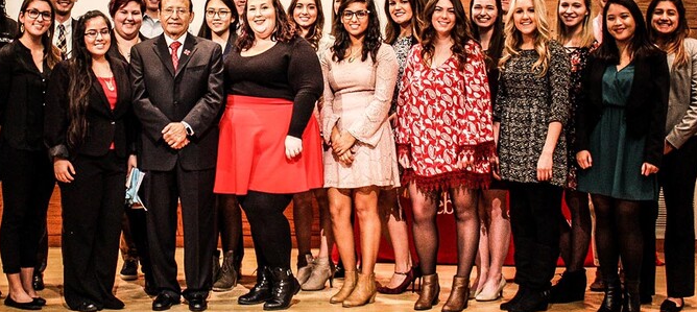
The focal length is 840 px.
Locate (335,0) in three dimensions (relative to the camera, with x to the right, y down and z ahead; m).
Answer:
(-0.07, -0.82, 4.42)

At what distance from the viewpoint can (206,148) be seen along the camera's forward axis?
3679 mm

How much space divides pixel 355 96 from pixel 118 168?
1113 millimetres

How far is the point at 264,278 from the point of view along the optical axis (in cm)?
391

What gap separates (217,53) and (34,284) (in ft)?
4.88

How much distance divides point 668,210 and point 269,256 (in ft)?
6.02

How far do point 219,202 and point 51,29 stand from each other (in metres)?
1.21

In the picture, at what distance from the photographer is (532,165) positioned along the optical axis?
12.3 feet

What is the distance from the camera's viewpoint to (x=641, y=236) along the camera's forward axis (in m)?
3.75

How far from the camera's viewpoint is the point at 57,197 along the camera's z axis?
560 cm

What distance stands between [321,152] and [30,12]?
1.45m

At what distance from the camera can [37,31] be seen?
3584 mm

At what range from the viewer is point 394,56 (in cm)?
379

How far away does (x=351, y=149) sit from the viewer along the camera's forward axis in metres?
3.79

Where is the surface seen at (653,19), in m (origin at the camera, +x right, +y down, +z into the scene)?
(1.39, -0.63, 3.97)

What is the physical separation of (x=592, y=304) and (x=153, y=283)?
2063 mm

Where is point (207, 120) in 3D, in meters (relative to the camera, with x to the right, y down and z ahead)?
(-0.62, -0.16, 3.63)

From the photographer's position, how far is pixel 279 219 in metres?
3.75
